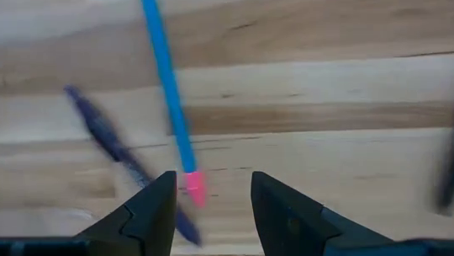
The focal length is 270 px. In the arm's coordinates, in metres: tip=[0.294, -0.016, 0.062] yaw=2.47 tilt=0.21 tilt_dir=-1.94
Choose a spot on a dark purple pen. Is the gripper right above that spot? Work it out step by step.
Dark purple pen: at (112, 144)
Going straight down, the gripper lands at: (216, 148)
Error right in the picture: about -0.073 m
Error up in the picture: about 0.002 m
Picture right, in the arm's axes = (cos(yaw), sin(yaw)) = (cos(2.47), sin(2.47)) = (-0.783, 0.622)
Picture up, in the arm's axes = (-sin(yaw), cos(yaw)) = (-0.622, -0.783)
Move = error right * picture right + error up * picture up = -0.073 * (-0.783, 0.622) + 0.002 * (-0.622, -0.783) = (0.056, -0.047) m
New position = tip + move = (0.294, -0.016) + (0.056, -0.047) = (0.350, -0.063) m
Length of the move = sqrt(0.056^2 + (-0.047)^2) = 0.073 m
Lined up (within 0.02 m)? 0.073 >= 0.02, so no
